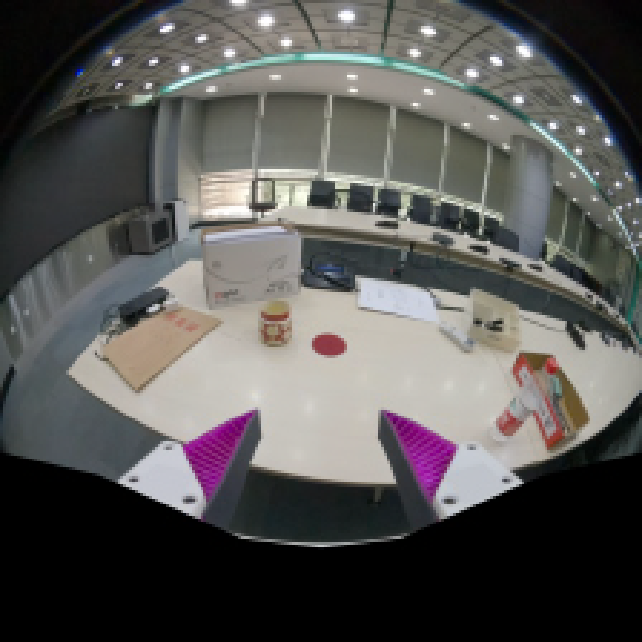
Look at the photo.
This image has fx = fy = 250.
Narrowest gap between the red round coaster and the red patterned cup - 6.1 cm
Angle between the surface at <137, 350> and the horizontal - 3 deg
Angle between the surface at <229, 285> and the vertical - 1 deg
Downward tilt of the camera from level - 34 deg
